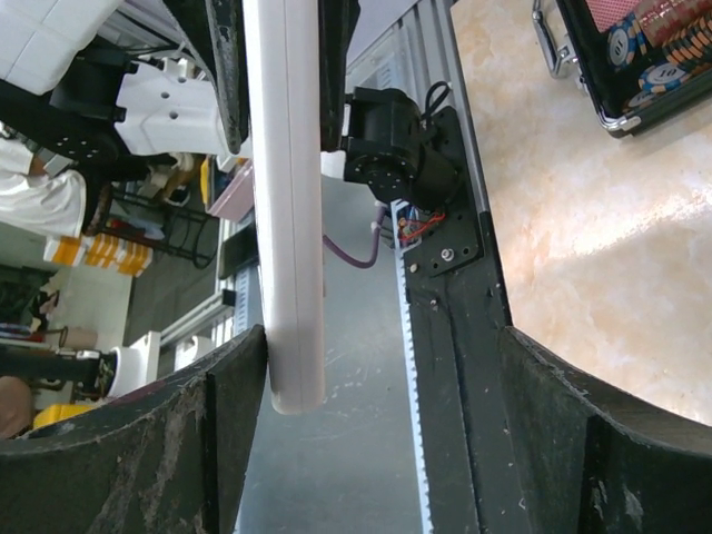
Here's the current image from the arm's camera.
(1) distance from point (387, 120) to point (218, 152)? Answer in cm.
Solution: 16.0 centimetres.
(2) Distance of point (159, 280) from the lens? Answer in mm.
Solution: 3623 millimetres.
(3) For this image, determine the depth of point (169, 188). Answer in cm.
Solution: 342.8 centimetres.
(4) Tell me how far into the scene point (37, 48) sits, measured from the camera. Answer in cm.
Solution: 33.6 centimetres.
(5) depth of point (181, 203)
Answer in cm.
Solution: 352.9 centimetres.
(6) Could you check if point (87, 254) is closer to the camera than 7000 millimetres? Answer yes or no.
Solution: Yes.
